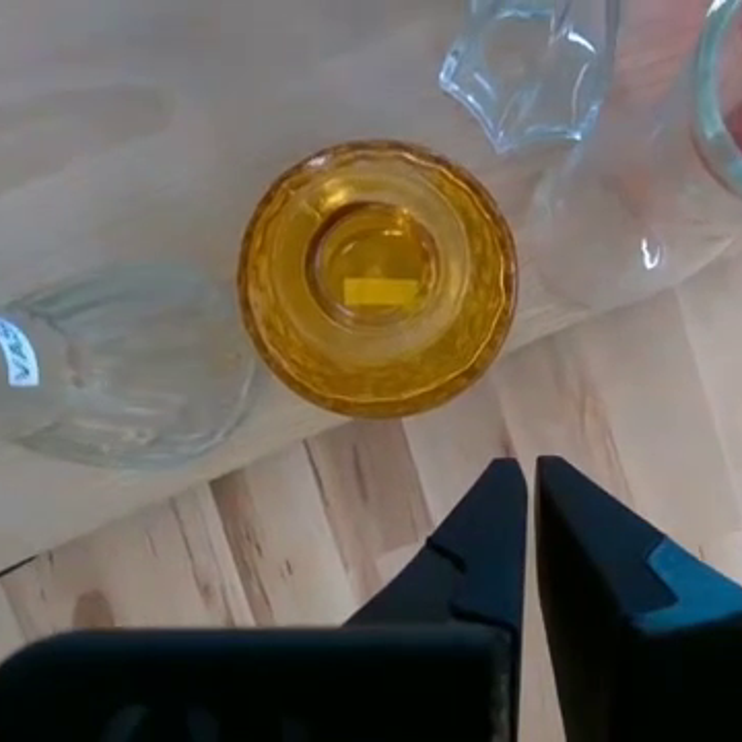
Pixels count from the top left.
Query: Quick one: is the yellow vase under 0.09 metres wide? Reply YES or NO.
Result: YES
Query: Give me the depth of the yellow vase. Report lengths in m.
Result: 0.152 metres
